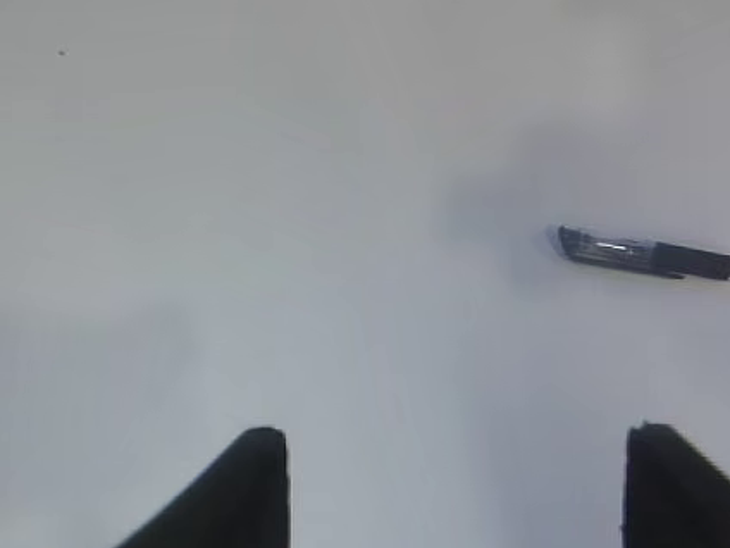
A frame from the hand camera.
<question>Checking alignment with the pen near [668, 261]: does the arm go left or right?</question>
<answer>The pen near [668, 261]? right.</answer>
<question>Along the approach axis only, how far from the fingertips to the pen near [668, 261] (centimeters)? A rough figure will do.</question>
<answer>The pen near [668, 261] is 21 centimeters ahead.</answer>
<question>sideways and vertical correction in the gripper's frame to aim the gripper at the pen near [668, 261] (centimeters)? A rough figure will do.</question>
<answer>Go 8 centimeters to the right and 4 centimeters down.</answer>
